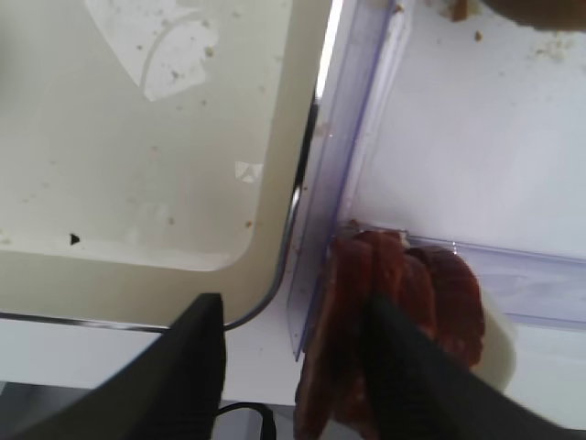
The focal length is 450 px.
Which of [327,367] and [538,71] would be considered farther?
[538,71]

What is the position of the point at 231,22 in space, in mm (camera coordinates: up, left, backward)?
(56, 20, -137)

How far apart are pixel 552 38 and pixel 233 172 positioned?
0.115 m

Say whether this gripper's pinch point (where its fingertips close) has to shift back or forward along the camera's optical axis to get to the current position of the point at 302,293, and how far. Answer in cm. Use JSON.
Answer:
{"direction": "forward", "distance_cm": 6.7}

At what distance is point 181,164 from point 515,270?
0.141m

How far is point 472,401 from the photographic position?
71 millimetres

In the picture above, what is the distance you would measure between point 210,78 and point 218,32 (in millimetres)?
14

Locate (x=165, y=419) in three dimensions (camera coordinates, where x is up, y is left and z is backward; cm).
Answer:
(-3.1, 1.9, -6.6)

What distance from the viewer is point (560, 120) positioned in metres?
0.160

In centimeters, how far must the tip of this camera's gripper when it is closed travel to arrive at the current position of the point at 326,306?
1.1

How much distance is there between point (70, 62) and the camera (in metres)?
0.139

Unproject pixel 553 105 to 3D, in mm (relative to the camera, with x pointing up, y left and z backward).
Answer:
(35, -90, -158)

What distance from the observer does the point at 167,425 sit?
0.064m

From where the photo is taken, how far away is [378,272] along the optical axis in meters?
0.125

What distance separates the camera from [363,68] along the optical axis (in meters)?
0.148

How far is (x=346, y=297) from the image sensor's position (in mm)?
119

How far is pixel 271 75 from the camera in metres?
0.145

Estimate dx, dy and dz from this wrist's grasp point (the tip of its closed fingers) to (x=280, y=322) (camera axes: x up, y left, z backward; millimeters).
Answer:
(-17, 6, -73)

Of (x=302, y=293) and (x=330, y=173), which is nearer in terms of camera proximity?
(x=330, y=173)

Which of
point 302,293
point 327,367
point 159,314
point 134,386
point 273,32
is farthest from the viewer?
point 302,293

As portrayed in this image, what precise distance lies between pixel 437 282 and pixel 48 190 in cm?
13.4

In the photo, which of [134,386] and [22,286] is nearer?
[134,386]

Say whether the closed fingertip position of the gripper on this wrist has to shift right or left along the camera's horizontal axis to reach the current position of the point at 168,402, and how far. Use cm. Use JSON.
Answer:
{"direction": "left", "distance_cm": 2.0}

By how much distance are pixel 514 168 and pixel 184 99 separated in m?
0.121

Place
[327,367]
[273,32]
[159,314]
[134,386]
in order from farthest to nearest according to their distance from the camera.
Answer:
[159,314] → [273,32] → [327,367] → [134,386]

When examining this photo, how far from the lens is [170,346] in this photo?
0.088 m

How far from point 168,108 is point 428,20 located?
8.8cm
